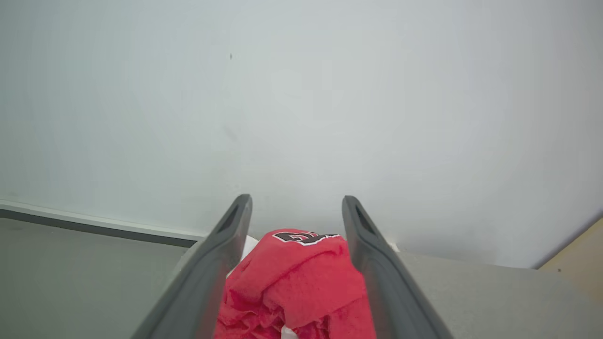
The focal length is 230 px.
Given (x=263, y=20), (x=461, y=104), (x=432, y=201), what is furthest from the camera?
(x=432, y=201)

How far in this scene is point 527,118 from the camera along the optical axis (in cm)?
42.3

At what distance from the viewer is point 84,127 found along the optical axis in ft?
1.497

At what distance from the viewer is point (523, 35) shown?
348mm

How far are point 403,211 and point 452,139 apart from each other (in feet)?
0.685

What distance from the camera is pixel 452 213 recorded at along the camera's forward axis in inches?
23.08

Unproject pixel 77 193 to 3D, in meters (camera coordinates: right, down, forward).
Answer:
(-0.562, 0.015, 0.559)

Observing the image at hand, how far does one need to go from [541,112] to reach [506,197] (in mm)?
214

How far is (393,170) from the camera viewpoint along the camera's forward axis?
51.3 centimetres

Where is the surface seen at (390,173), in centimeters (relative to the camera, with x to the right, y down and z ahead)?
(20.3, -3.4, 51.6)

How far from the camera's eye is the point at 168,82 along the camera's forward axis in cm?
40.5

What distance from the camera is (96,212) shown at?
595 mm

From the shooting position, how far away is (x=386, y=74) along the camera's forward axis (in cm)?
40.0

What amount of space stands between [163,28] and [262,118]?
0.211 m

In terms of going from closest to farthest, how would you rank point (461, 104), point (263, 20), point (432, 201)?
point (263, 20)
point (461, 104)
point (432, 201)

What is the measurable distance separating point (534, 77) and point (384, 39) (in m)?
0.283

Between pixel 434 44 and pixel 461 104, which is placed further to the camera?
pixel 461 104

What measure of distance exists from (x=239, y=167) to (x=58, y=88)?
37.1 centimetres

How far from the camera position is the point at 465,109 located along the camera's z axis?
42.7cm

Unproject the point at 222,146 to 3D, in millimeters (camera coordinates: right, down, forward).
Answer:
(-163, -86, 480)

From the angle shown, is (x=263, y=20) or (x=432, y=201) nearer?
(x=263, y=20)

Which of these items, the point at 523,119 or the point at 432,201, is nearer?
the point at 523,119

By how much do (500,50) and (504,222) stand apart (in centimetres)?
45.8
